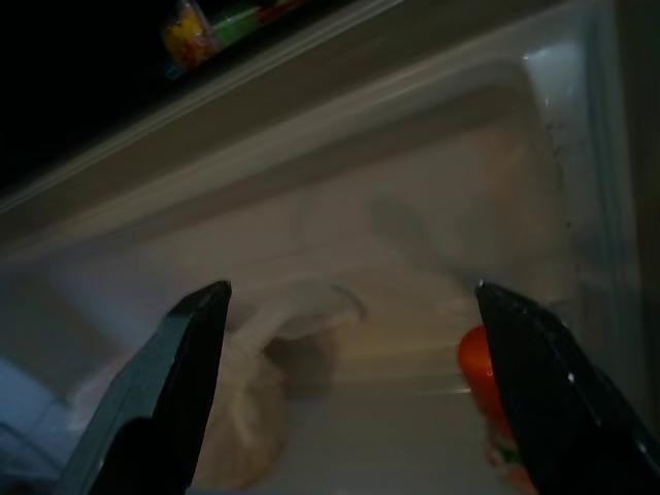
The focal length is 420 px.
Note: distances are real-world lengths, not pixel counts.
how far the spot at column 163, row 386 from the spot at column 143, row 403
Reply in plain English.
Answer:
Measured point to point, the spot at column 163, row 386 and the spot at column 143, row 403 are 0.4 cm apart.
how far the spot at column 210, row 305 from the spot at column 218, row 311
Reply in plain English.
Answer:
Measured point to point, the spot at column 210, row 305 and the spot at column 218, row 311 are 0.6 cm apart.
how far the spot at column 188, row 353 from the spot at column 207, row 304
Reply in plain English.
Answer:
Measured point to point, the spot at column 188, row 353 and the spot at column 207, row 304 are 1.6 cm apart.
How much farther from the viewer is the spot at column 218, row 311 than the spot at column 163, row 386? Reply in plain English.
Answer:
Relative to the spot at column 163, row 386, the spot at column 218, row 311 is further back by 2.8 cm.
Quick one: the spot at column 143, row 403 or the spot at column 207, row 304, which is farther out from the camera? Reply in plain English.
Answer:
Looking at the spot at column 207, row 304 and the spot at column 143, row 403, the one further back is the spot at column 207, row 304.
